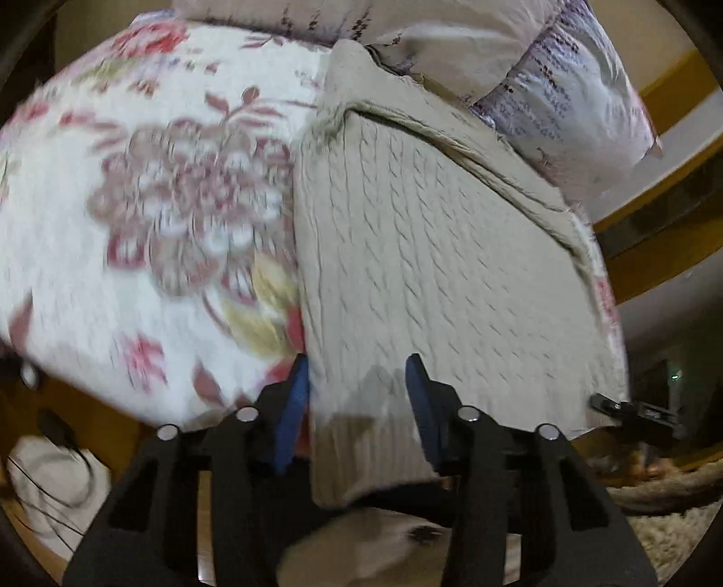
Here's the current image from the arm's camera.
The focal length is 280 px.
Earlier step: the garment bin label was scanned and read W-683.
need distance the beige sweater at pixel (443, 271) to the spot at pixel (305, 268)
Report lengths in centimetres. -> 10.1
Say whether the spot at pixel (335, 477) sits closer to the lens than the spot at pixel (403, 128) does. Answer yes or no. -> Yes
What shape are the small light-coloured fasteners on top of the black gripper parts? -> Round
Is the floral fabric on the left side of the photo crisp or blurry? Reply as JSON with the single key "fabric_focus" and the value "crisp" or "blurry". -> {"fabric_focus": "blurry"}
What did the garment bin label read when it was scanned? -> The garment bin label read W-683.
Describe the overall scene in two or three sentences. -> A black gripper reaches toward a beige cable-knit textile lying on a surface covered in white floral fabric. Patterned pillows rest at the far side, and wooden surfaces show around the edges. Some cables are visible at the lower left.
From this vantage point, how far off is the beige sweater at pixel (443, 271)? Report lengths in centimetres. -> 19.2
